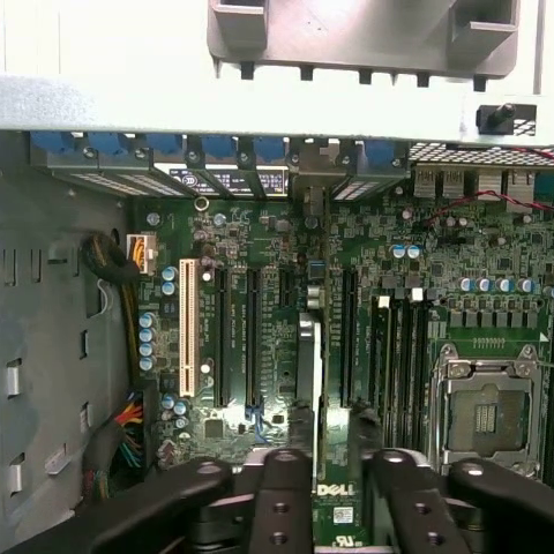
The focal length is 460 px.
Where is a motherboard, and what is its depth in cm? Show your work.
Location: (394, 312)
Edges: (153, 378), (552, 352)
Size in pixels = sqrt((552 - 153)^2 + (378 - 352)^2) = 400 px
True size: about 26.6 cm
Depth = focal length * true size / size in pixels = 460 * 26.6 / 400 = 30.6 cm
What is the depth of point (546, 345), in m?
0.31
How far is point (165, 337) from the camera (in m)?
0.29
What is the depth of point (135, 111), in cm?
13.8
